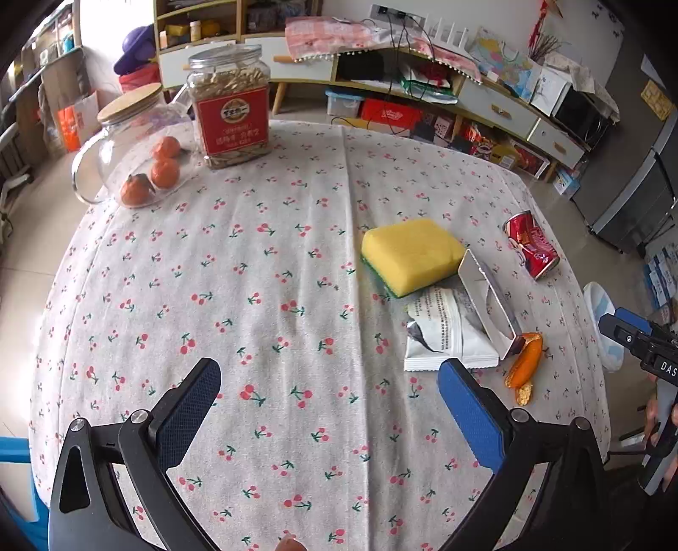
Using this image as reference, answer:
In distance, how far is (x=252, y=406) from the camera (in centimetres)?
16.3

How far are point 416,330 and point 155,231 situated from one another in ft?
0.882

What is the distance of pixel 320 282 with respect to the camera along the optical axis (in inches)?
8.61

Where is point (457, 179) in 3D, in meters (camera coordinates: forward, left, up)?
(0.340, -0.193, 0.163)

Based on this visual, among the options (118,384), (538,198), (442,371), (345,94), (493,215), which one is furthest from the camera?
(538,198)

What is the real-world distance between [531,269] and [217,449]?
0.377 meters

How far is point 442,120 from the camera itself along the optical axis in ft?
3.382

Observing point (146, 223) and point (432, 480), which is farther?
point (146, 223)

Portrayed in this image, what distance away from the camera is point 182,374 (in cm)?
16.6

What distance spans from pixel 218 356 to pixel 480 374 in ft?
0.732

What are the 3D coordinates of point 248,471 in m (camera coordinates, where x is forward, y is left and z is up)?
(0.139, 0.056, -0.127)

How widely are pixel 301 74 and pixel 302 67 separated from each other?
33mm

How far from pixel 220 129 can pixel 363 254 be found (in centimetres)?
21.3

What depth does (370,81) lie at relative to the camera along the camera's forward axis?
850 millimetres

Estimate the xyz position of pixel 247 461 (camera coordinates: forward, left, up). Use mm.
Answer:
(142, 58, -121)

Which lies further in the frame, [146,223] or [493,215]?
[493,215]

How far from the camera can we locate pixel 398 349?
0.667 feet

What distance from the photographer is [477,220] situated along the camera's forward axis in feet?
0.984

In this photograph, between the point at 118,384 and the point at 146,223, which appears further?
the point at 146,223

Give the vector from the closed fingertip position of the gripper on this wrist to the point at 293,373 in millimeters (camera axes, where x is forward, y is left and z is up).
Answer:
(48, 27, -28)

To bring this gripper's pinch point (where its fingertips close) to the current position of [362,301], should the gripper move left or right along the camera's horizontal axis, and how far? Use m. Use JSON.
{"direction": "right", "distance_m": 0.026}

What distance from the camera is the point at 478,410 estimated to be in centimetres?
7.1

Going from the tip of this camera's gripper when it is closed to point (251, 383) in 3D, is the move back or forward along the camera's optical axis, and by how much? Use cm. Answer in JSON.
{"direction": "forward", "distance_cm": 4.0}

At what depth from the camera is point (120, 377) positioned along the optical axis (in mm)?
152

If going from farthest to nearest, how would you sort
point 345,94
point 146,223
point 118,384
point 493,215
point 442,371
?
1. point 345,94
2. point 493,215
3. point 146,223
4. point 118,384
5. point 442,371

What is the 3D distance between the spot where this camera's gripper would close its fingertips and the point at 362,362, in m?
0.066

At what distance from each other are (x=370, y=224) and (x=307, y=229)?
0.218ft
